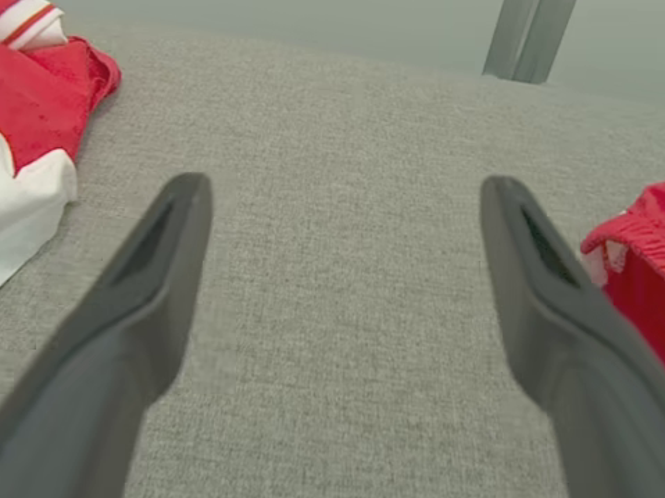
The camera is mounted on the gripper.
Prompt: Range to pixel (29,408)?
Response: Its depth is about 6.9 centimetres.

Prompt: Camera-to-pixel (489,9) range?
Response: 70.9 centimetres.

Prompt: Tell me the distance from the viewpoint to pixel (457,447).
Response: It's roughly 22.3 centimetres from the lens.

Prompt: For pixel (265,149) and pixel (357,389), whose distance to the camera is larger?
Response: Pixel (265,149), I'd say.

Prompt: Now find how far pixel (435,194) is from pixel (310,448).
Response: Roughly 14.5 centimetres.

